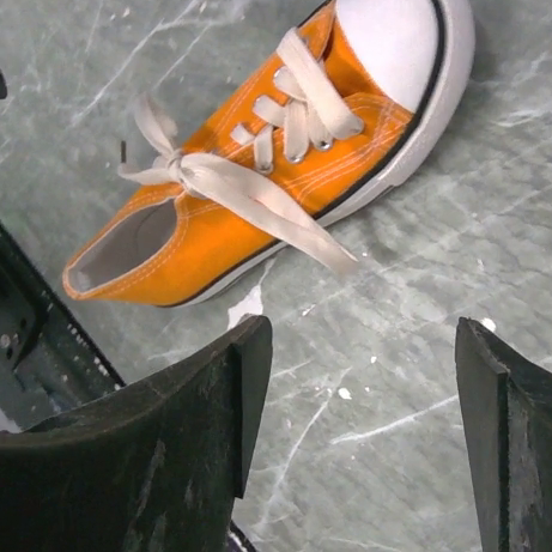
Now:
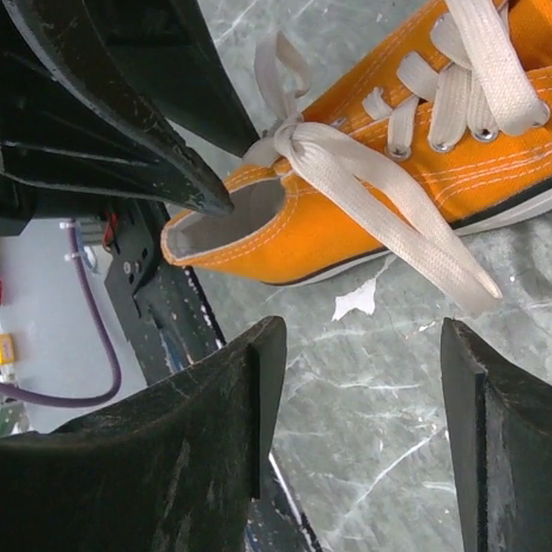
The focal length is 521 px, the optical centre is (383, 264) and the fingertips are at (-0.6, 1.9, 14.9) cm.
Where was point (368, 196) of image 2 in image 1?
[248, 200]
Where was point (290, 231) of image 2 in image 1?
[184, 248]
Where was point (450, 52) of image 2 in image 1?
[289, 91]
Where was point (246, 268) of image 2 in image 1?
[147, 291]
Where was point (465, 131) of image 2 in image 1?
[309, 144]
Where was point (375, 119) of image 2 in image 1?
[243, 144]
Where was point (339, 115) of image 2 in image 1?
[211, 147]
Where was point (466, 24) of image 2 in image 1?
[297, 70]
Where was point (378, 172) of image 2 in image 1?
[252, 184]
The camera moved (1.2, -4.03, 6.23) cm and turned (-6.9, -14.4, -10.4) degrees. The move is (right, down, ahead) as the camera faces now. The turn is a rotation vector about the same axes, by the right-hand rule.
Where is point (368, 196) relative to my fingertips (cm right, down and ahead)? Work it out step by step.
Match in image 1: (248, 200)
Lens distortion: small
With the camera's turn undone = (248, 200) rotated by (6.9, 14.4, 10.4) degrees = (399, 126)
Parallax in y = 126 - 196 = -70 px
Pixels from centre = 126 - 264 = -138 px
Depth = (focal length * move down - pixels from centre * move ahead) / parallax = (521 * (-4.03) - (-138) * 6.23) / (-70) = (-2099.63 - (-859.74)) / (-70) = -1239.89 / (-70) = 17.7 cm
Right of the camera = (x - centre x) * depth / focal length = (368 - 383) * 17.7 / 521 = -0.5 cm
Down from the camera = (y - centre y) * depth / focal length = (196 - 264) * 17.7 / 521 = -2.3 cm
Offset = (right, down, depth) - fingertips = (-0.5, -2.3, 17.7) - (-0.6, 1.9, 14.9) = (0.1, -4.2, 2.8) cm
Between the fingers? no
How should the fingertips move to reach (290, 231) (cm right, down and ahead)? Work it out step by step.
Match in image 1: (184, 248)
Lens distortion: small
With the camera's turn undone = (184, 248) rotated by (6.9, 14.4, 10.4) degrees = (333, 165)
Parallax in y = 165 - 231 = -66 px
Pixels from centre = 165 - 264 = -99 px
Depth = (focal length * move down - pixels from centre * move ahead) / parallax = (521 * (-4.03) - (-99) * 6.23) / (-66) = (-2099.63 - (-616.77)) / (-66) = -1482.86 / (-66) = 22.5 cm
Right of the camera = (x - centre x) * depth / focal length = (290 - 383) * 22.5 / 521 = -4.0 cm
Down from the camera = (y - centre y) * depth / focal length = (231 - 264) * 22.5 / 521 = -1.4 cm
Offset = (right, down, depth) - fingertips = (-4.0, -1.4, 22.5) - (-0.6, 1.9, 14.9) = (-3.4, -3.3, 7.6) cm
Between the fingers? no
